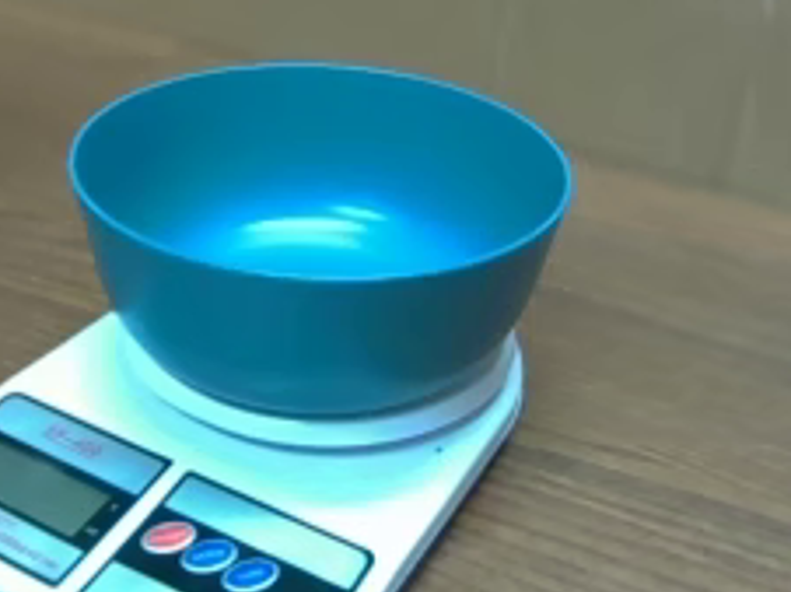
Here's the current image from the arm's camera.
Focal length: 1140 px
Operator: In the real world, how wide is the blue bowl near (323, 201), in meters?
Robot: 0.136 meters
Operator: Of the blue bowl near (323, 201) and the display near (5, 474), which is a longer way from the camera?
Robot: the blue bowl
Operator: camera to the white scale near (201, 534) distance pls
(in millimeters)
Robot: 333 millimeters
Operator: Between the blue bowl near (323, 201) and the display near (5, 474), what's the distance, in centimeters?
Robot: 16.7 centimeters
